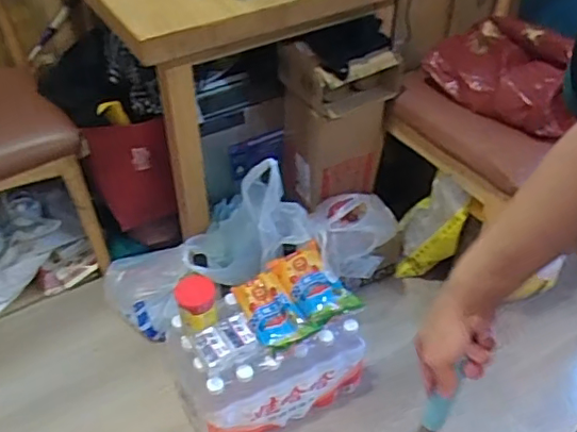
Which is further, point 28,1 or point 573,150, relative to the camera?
point 28,1

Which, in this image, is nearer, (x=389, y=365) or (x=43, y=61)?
(x=389, y=365)

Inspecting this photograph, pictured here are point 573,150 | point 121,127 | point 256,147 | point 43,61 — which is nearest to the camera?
point 573,150

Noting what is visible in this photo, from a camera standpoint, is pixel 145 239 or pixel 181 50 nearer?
pixel 181 50

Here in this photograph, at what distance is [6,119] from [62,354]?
63.8cm

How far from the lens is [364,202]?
56.44 inches

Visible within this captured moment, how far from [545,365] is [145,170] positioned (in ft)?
3.620

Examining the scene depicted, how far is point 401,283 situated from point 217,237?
0.523 meters

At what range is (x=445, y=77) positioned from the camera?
4.574 ft

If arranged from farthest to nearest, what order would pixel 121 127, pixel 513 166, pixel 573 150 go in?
1. pixel 121 127
2. pixel 513 166
3. pixel 573 150

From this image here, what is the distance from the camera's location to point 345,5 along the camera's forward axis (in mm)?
1303

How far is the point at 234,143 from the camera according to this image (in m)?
1.553

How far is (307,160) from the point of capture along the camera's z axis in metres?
1.475

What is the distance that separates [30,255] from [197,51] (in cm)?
76.2

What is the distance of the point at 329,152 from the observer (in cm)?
148.1

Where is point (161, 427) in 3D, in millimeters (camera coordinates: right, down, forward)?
(-282, 468, 1328)

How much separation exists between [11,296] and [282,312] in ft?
2.696

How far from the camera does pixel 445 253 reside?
1.574 m

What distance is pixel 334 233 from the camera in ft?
4.441

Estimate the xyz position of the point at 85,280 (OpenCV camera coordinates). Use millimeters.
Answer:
(-553, 176, 1635)

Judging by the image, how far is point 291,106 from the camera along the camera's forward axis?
1.546 m

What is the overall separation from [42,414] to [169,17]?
0.922m

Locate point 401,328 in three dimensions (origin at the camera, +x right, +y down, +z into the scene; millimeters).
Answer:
(281, 279, 1487)
